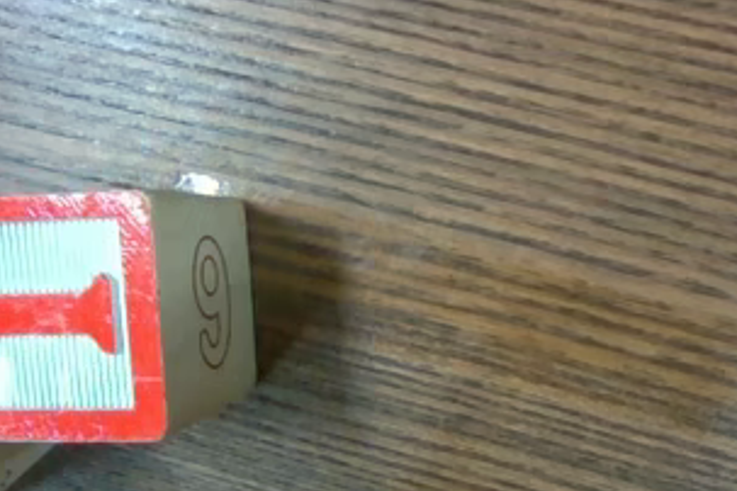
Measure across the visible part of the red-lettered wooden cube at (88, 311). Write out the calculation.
Actual size ≈ 2.9 cm
Edge pixels: (83, 192), (95, 439)
Size in the image = √((95 − 83)² + (439 − 192)²) = 247 px
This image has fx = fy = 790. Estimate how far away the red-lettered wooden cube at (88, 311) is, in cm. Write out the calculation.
Depth = focal length × actual size / size in the image = 790 × 2.9 / 247 = 9.3 cm
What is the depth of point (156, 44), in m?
0.119
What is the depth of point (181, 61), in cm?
11.8
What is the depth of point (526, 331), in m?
0.117
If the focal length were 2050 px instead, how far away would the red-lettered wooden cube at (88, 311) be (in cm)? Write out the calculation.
Depth = focal length × actual size / size in the image = 2050 × 2.9 / 247 = 24.1 cm
